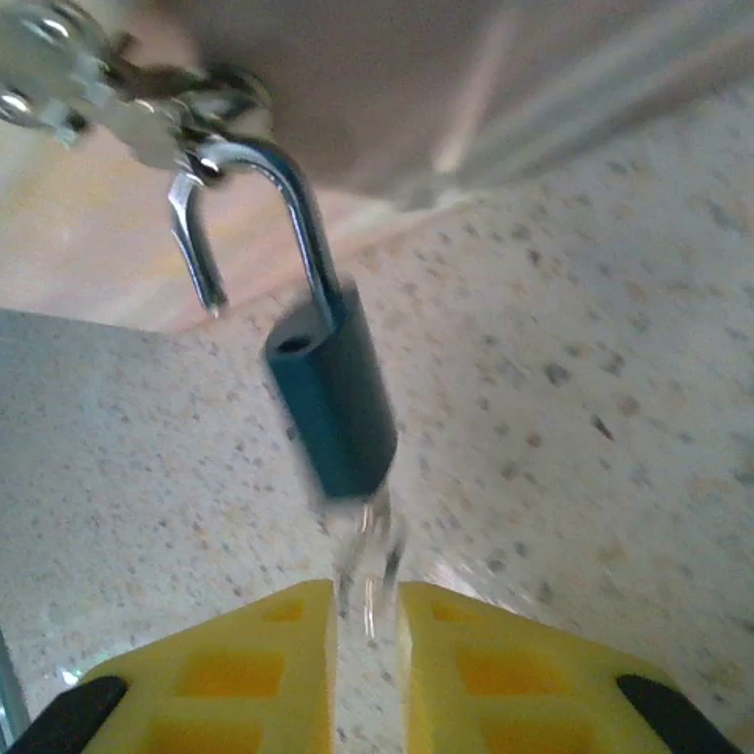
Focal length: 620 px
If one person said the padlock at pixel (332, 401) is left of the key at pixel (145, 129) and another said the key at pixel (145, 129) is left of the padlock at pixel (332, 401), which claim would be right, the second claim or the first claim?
the second claim
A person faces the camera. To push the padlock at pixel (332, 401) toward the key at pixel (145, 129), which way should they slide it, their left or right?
right
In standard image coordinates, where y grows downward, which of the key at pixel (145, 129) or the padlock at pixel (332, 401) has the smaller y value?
the key
